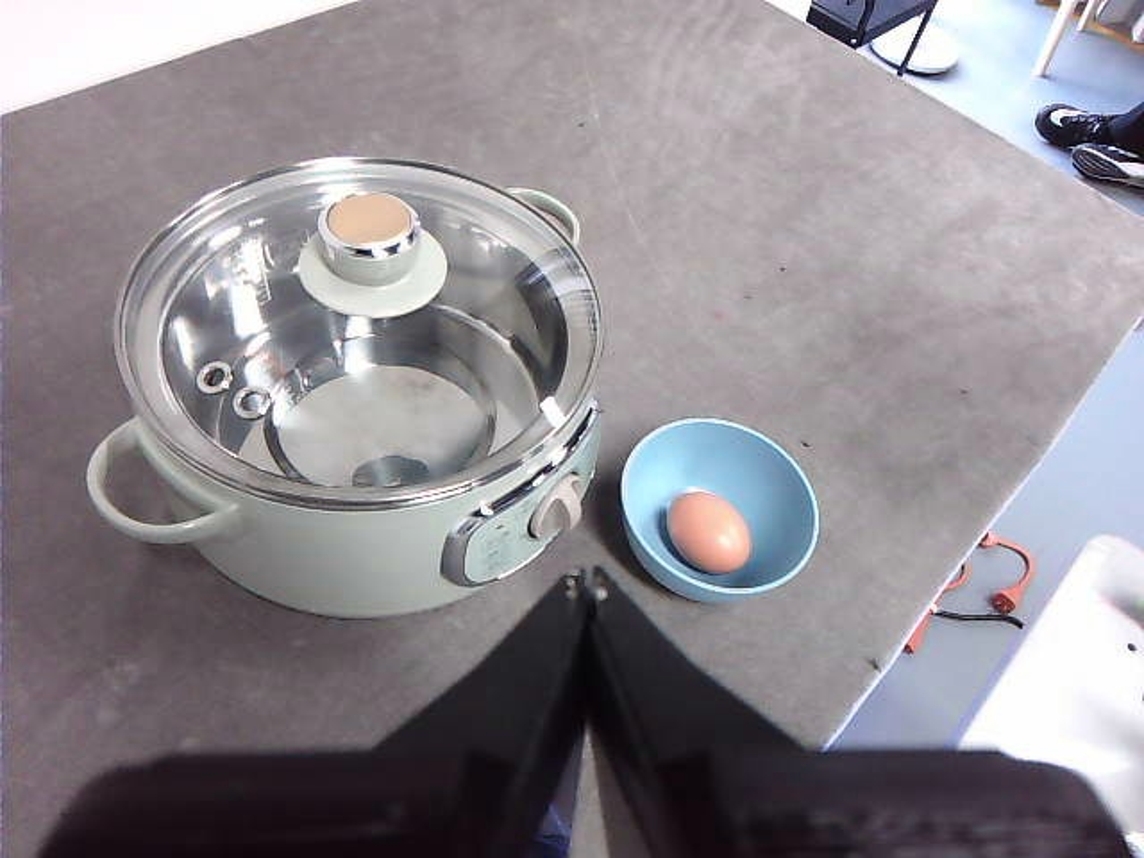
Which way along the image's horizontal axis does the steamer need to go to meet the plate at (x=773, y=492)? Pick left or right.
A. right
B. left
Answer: A
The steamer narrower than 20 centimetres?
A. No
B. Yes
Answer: A
